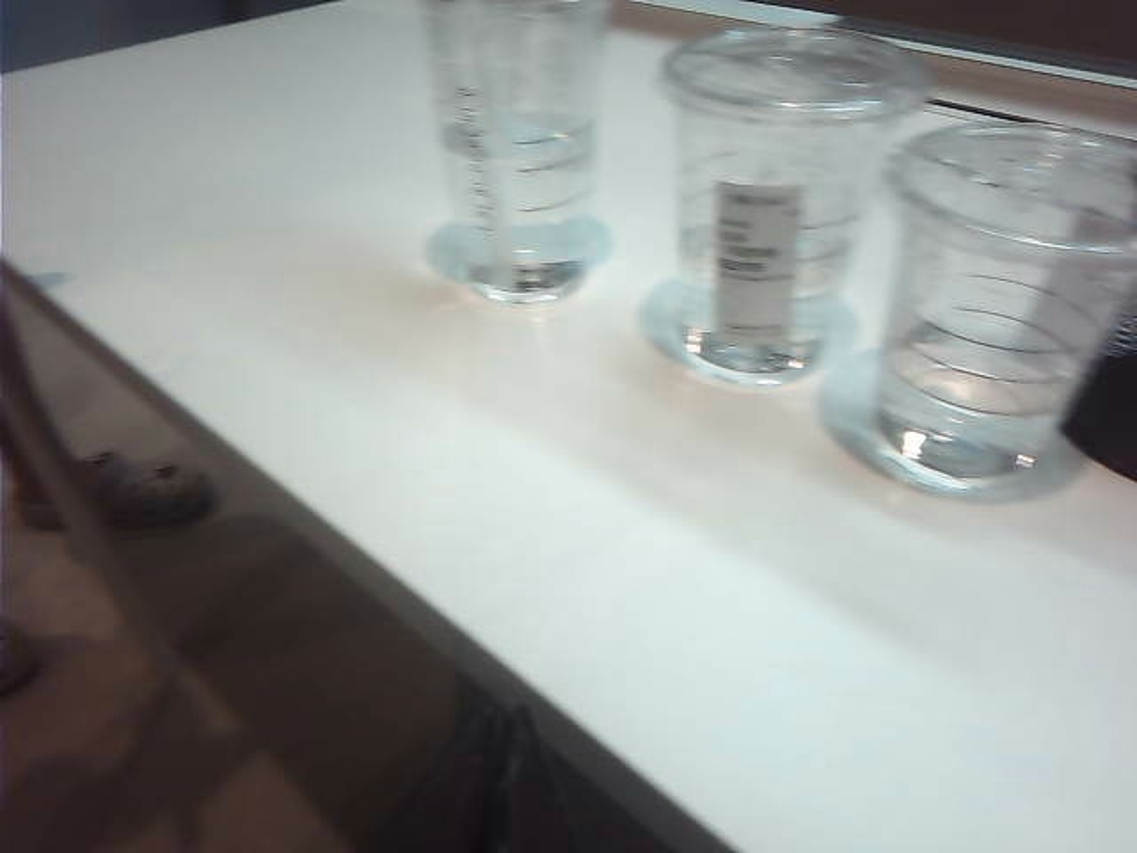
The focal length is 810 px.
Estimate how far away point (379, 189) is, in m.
0.520
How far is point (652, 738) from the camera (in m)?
0.222
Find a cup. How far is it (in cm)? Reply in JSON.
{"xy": [516, 61], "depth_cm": 32.8}
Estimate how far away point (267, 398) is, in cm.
34.7
